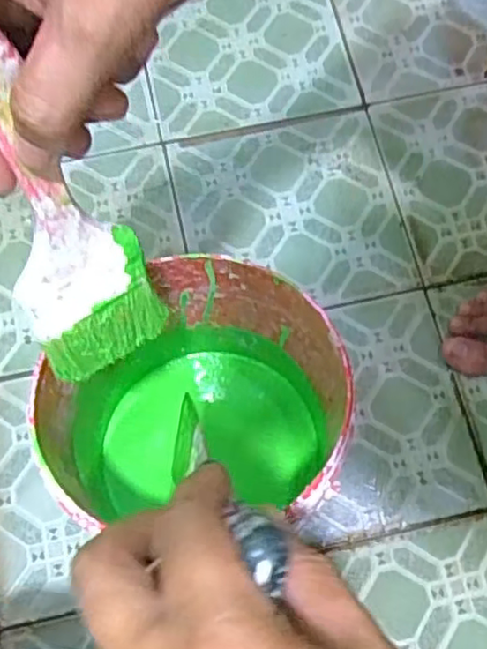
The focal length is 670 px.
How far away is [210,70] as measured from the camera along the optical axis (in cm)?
71.5

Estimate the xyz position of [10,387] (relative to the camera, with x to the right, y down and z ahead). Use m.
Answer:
(-0.202, 0.055, 0.585)

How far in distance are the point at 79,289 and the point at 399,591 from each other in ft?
1.185

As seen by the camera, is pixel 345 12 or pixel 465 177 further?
pixel 345 12

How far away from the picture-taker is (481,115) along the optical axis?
2.258 ft

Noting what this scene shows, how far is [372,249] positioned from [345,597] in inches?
18.58

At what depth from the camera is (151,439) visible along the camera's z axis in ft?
1.792

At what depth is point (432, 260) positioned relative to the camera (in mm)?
627

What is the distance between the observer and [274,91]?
0.703 metres

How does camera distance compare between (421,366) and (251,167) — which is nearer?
(421,366)

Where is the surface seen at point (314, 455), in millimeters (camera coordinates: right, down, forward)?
(57, 105, 527)

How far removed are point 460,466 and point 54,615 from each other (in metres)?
0.350

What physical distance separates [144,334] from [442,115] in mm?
462

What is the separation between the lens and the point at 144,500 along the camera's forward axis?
0.513m

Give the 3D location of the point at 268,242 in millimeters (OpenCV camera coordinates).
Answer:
(24, -76, 636)

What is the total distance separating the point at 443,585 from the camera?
1.683 ft

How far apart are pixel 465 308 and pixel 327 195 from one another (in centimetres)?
17.0

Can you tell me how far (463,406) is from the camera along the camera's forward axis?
57.0cm

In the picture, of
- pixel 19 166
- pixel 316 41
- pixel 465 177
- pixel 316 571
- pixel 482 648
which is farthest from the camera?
pixel 316 41

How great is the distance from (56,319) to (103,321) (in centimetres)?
2.6

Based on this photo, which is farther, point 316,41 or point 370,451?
point 316,41

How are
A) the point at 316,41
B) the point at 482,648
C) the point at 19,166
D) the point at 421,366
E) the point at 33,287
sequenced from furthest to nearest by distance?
1. the point at 316,41
2. the point at 421,366
3. the point at 482,648
4. the point at 33,287
5. the point at 19,166

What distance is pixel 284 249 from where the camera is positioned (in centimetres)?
63.0
